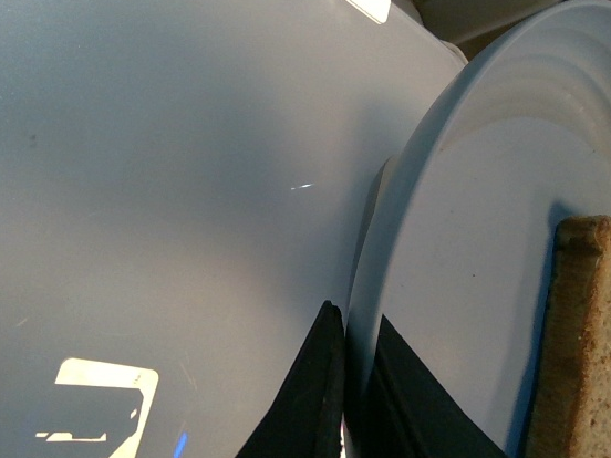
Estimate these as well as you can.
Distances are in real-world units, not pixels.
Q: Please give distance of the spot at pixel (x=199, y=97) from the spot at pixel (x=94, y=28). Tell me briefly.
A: Somewhere around 103 mm.
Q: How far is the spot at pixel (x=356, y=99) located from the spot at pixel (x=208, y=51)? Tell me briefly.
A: Around 193 mm.
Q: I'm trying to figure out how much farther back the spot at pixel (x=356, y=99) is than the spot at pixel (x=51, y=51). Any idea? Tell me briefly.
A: The spot at pixel (x=356, y=99) sits 189 mm further back.
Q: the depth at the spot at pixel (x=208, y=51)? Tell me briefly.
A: The spot at pixel (x=208, y=51) sits about 432 mm away.
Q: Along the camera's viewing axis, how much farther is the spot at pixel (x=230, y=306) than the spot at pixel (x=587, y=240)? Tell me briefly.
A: Close to 272 mm.
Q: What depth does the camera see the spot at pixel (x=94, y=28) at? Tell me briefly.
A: About 372 mm from the camera.
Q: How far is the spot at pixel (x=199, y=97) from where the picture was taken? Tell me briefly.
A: It's 422 mm away.
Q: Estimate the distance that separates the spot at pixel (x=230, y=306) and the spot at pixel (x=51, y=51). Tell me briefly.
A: Straight line: 264 mm.
